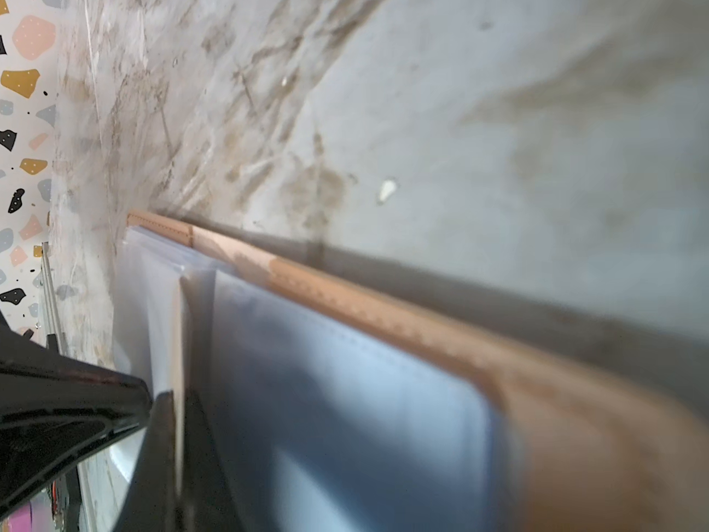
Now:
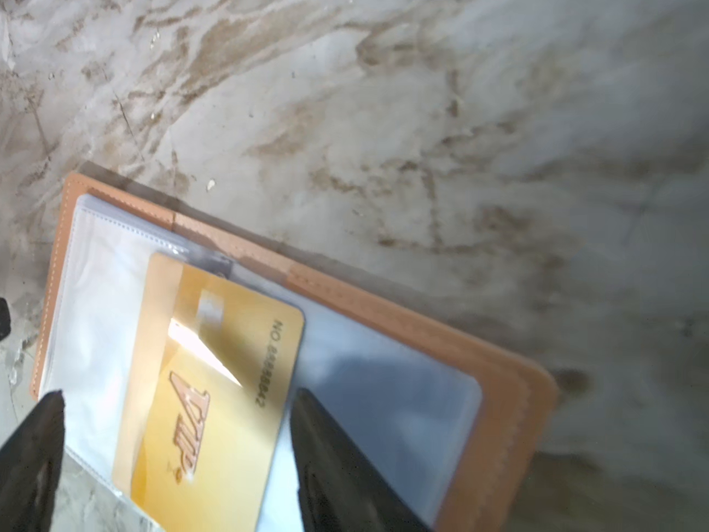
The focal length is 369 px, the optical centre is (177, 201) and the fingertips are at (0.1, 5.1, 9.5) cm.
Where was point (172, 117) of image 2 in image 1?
[313, 75]
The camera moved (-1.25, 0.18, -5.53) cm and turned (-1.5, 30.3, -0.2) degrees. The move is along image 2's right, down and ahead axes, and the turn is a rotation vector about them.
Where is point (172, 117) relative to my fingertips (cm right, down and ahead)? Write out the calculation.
In image 1: (313, 75)
Lens distortion: small
Corrected for the turn = (313, 75) rotated by (1.5, -30.3, 0.2) degrees = (112, 70)
Parallax in x = 112 - 172 = -60 px
Pixels from centre = 112 - 177 = -65 px
Depth = (focal length * move right - pixels from centre * move ahead) / parallax = (369 * (-1.25) - (-65) * (-5.53)) / (-60) = (-461.25 - 359.45) / (-60) = -820.7 / (-60) = 13.7 cm
Right of the camera: about -0.2 cm
Down from the camera: about -2.9 cm
From the fingertips = (right, down, depth) - fingertips = (-0.2, -2.9, 13.7) - (0.1, 5.1, 9.5) = (-0.3, -8.0, 4.2) cm
Would closing now pinch that exact spot? no
